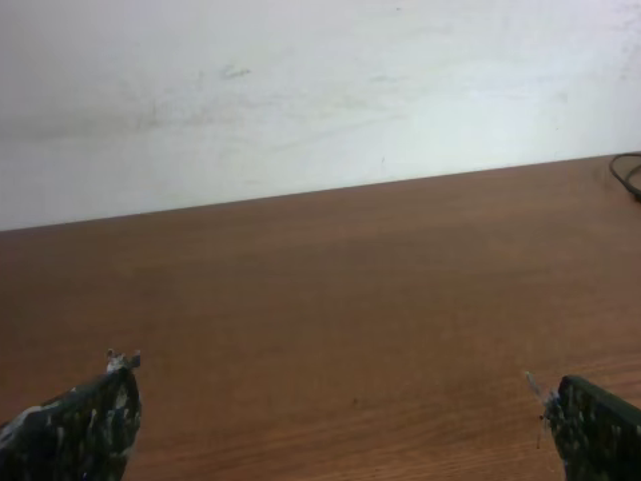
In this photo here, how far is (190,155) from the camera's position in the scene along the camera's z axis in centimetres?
59.2

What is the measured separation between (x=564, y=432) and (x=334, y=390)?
0.780 ft

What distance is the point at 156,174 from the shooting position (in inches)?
23.62

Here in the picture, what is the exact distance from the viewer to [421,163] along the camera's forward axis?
0.62 m

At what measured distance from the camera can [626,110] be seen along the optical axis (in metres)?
0.61

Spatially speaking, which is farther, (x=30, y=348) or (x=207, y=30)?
(x=207, y=30)

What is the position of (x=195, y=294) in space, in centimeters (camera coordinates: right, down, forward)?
(-12.2, 5.3, 43.9)

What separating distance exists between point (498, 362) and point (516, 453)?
0.07m

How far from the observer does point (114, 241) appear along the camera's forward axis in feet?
1.84

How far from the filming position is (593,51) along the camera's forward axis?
0.56 meters

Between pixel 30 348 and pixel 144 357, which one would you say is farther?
pixel 30 348

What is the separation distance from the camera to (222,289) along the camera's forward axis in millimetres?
443

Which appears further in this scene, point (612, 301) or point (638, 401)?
point (612, 301)

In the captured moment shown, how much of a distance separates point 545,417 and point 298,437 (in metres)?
0.16

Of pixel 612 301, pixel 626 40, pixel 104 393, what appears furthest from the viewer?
pixel 626 40

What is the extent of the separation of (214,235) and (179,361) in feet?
0.69

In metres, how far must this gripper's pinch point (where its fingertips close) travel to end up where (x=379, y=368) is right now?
0.24

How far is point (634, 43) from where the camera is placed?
22.14 inches

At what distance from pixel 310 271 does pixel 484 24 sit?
390 millimetres

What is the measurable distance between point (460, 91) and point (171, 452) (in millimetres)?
532

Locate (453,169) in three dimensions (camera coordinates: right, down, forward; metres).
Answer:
(0.198, -0.106, 0.632)

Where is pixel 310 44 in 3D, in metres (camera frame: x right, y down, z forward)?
(-0.011, -0.242, 0.538)

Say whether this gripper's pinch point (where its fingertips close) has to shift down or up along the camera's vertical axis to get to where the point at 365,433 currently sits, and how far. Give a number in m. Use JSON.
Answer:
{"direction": "down", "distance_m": 0.091}

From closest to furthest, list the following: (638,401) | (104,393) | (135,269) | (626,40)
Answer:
1. (104,393)
2. (638,401)
3. (135,269)
4. (626,40)

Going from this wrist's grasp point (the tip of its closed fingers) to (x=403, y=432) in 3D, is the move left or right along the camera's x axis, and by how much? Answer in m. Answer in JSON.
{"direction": "right", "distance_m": 0.047}

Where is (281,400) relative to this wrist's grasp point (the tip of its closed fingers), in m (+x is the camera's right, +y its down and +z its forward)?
(-0.034, 0.080, 0.217)

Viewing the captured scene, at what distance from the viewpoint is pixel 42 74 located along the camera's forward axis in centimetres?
53.1
